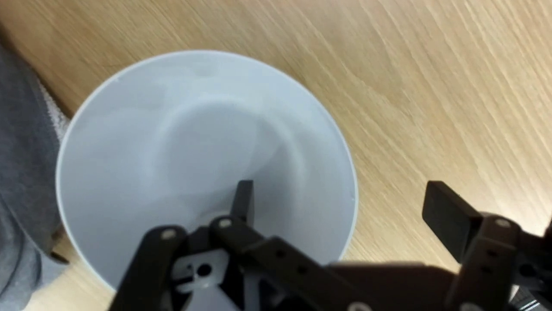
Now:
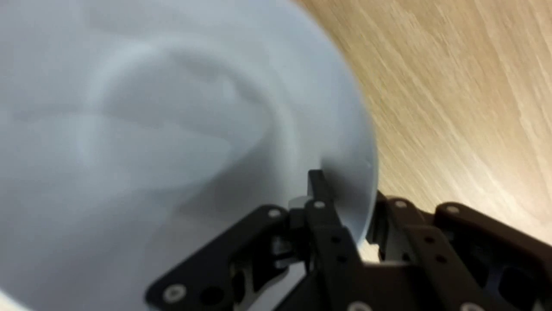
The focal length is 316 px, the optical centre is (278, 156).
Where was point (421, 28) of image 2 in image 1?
[392, 105]
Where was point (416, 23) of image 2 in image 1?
[387, 102]
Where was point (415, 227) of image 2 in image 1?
on the gripper
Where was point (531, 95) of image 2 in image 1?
[484, 152]
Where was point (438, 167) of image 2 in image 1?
[415, 208]
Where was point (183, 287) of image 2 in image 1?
on the gripper
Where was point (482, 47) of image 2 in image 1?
[440, 118]
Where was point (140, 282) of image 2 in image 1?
hidden
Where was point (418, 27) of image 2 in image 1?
[389, 105]
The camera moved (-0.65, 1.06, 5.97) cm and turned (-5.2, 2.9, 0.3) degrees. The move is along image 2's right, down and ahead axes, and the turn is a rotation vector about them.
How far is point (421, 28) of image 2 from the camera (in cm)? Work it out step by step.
Same point in image 1: (392, 105)
Lens distortion: small
Without the rotation = (392, 105) rotated by (5.2, -2.9, -0.3) degrees = (376, 76)
Shift in y = 76 - 28 = 48 px
Pixels from centre = 76 - 156 = -80 px
Depth = (focal length × move down - pixels from centre × move ahead) / shift = (316 × 1.06 - (-80) × 5.97) / 48 = (334.96 - (-477.6)) / 48 = 812.56 / 48 = 16.9 cm
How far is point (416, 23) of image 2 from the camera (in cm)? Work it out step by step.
Same point in image 1: (387, 102)
Lens distortion: small
Without the rotation = (387, 102) rotated by (5.2, -2.9, -0.3) degrees = (371, 73)
Shift in y = 73 - 23 = 50 px
Pixels from centre = 73 - 156 = -83 px
Depth = (focal length × move down - pixels from centre × move ahead) / shift = (316 × 1.06 - (-83) × 5.97) / 50 = (334.96 - (-495.51)) / 50 = 830.47 / 50 = 16.6 cm
